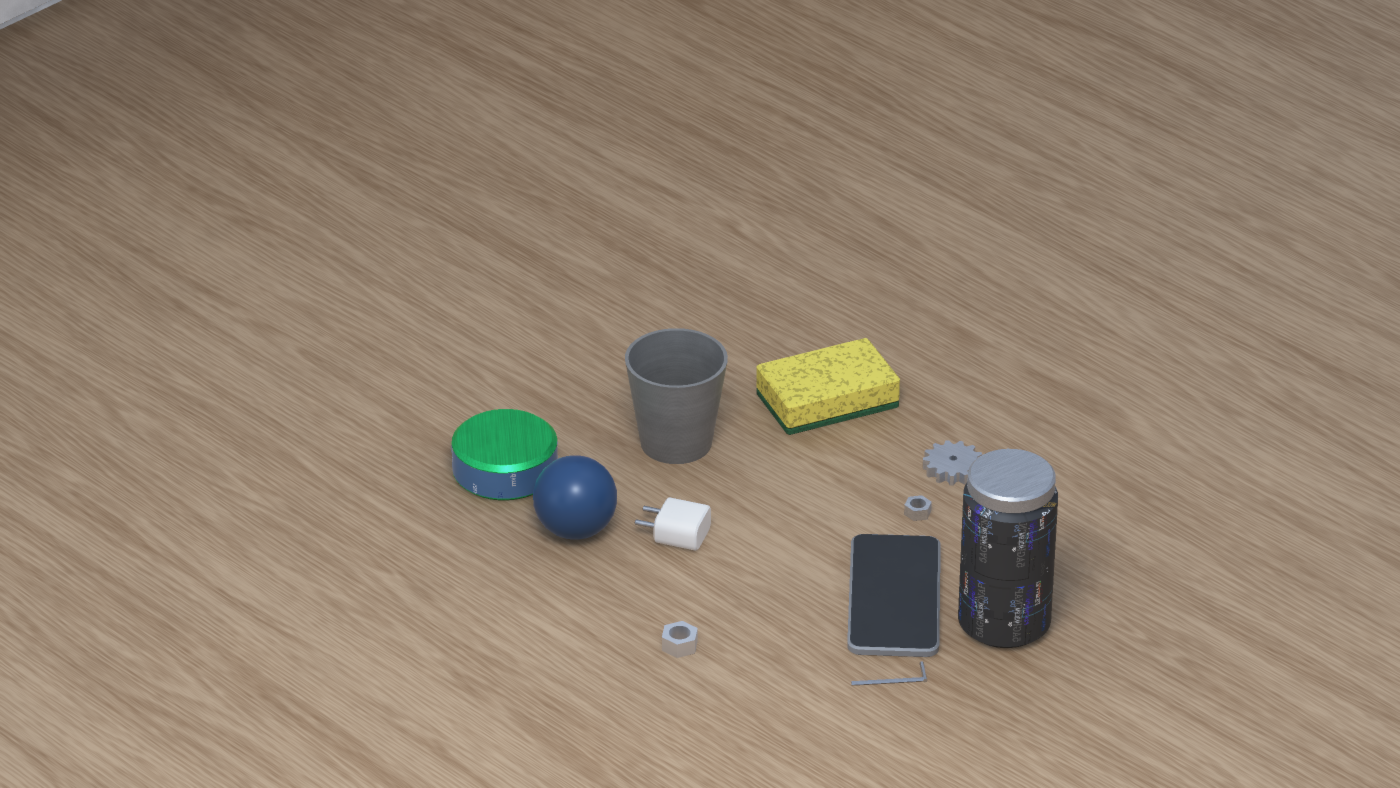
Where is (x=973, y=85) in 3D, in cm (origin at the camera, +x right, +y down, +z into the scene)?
(24.8, -27.9, 441.6)

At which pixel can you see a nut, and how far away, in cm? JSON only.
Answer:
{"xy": [917, 508], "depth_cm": 388.2}

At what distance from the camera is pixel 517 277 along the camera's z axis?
13.660 feet

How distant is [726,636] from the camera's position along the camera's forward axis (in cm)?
376.6

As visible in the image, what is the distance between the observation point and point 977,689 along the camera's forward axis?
12.185 feet

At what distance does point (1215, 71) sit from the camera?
4437 millimetres

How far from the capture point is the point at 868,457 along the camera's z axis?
3.955 meters

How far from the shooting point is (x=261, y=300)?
413.4cm

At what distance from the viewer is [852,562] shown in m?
3.829

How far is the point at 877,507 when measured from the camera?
3.900 m

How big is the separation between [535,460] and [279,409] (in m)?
0.245

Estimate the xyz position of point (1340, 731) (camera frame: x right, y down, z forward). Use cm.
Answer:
(48.2, 25.4, 367.5)

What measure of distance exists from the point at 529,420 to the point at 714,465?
0.505 ft

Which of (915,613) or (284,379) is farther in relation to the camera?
(284,379)

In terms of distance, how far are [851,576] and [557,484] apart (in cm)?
24.1

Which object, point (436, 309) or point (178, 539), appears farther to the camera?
point (436, 309)

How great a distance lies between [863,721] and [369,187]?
840 mm

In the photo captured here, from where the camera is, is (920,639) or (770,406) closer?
(920,639)
